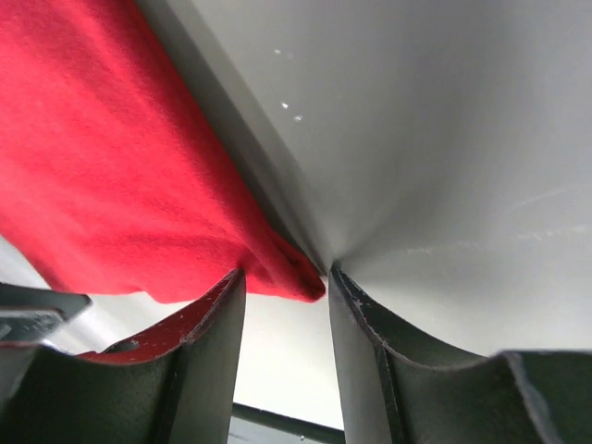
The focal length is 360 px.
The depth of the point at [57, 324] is 26.1 cm.
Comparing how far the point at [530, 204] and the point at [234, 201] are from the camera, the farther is the point at [234, 201].
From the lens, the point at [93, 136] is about 13.8 cm away.
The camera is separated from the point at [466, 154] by 9.1 cm.
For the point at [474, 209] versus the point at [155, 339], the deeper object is the point at [474, 209].
